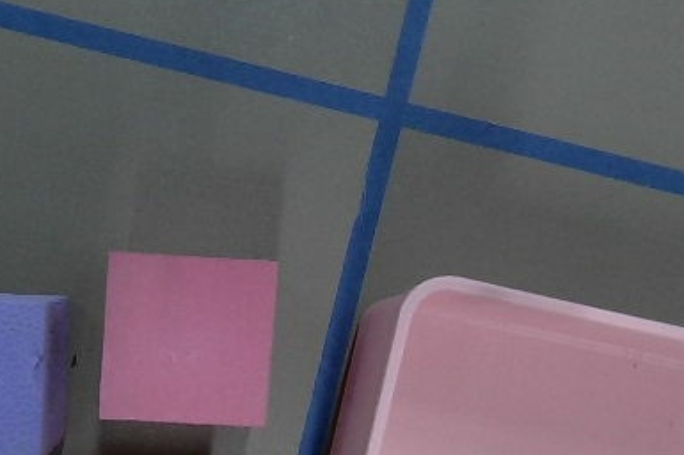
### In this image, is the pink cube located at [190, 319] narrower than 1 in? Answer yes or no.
No.

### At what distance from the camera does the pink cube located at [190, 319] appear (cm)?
The depth is 28.9 cm.

